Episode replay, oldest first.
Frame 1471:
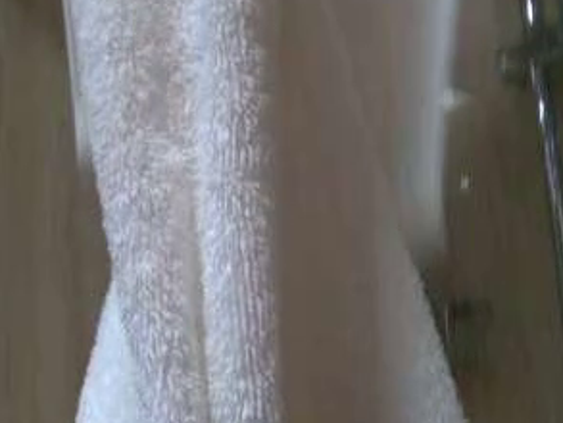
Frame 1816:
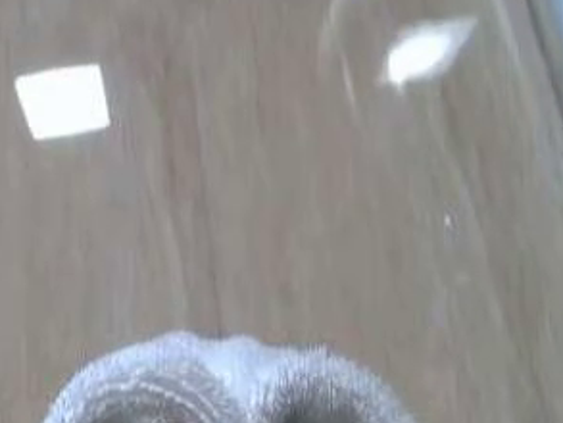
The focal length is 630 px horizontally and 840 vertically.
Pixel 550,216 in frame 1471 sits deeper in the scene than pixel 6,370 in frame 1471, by 16.6 cm.
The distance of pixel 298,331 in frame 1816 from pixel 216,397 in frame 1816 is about 22.3 cm.
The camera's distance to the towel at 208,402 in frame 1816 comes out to 16.2 cm.
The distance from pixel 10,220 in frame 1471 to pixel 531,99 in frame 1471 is 76.5 cm.
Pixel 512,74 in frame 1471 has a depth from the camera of 102.3 cm.
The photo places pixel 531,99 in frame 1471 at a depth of 99.4 cm.
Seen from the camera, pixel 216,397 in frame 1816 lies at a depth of 16.4 cm.
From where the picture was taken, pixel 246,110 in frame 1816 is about 42.0 cm away.
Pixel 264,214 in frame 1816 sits 40.3 cm from the camera.
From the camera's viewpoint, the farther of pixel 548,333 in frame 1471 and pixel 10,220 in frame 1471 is pixel 548,333 in frame 1471.
